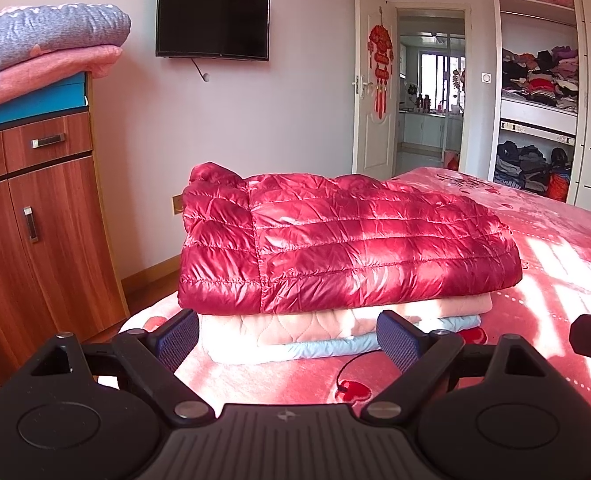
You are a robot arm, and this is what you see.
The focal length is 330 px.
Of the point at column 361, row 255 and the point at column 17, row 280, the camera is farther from the point at column 17, row 280.
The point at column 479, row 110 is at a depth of 2.240 m.
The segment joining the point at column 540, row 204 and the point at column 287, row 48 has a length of 1.647 m.
